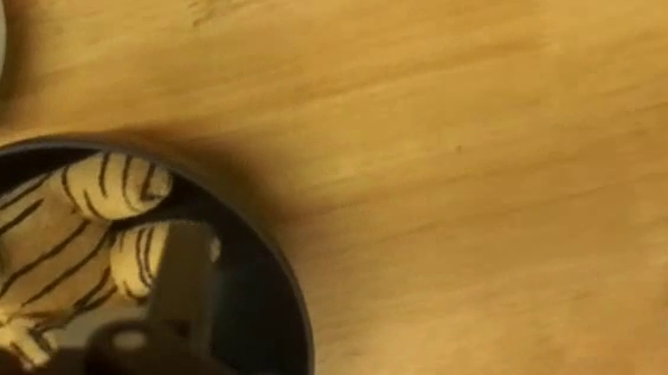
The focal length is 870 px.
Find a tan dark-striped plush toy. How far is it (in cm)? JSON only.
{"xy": [30, 260], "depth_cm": 32.3}
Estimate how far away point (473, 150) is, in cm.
36.3
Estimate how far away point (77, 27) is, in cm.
35.1
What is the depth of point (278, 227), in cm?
37.8
